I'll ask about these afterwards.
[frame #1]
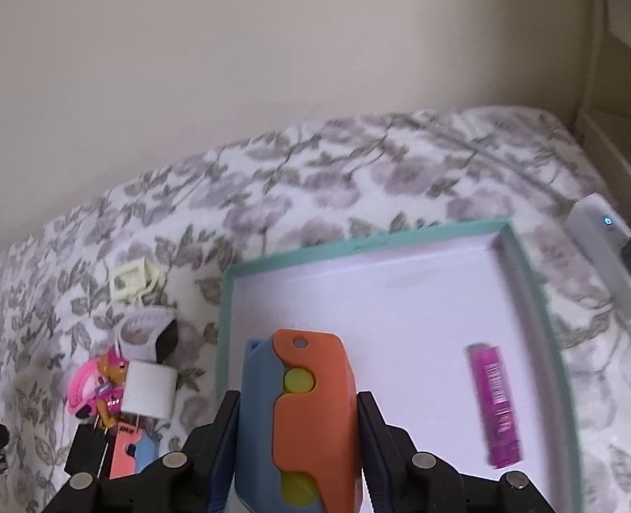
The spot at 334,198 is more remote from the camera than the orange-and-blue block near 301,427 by 0.220 metres.
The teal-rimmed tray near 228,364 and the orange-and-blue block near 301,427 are 0.141 metres apart.
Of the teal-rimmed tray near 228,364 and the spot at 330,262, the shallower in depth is the teal-rimmed tray near 228,364.
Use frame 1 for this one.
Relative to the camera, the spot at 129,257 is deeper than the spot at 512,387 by 0.158 metres.
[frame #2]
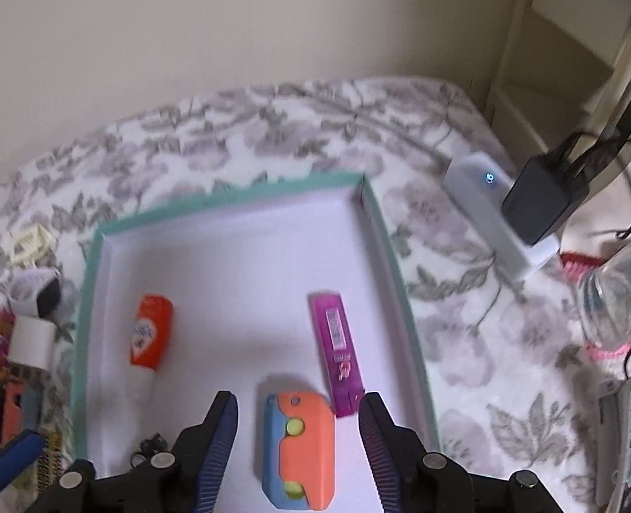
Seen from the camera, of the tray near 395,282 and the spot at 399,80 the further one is the spot at 399,80.
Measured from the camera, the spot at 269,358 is 0.201 metres away.
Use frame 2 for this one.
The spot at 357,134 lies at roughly 0.318 metres from the camera.
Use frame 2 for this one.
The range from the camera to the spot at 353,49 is 0.371 metres.
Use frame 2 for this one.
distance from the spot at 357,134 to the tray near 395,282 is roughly 0.182 metres
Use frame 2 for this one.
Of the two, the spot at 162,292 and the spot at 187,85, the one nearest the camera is the spot at 162,292.
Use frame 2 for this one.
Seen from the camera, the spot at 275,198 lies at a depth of 0.254 metres.
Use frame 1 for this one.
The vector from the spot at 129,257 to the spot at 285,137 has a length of 0.239 metres.
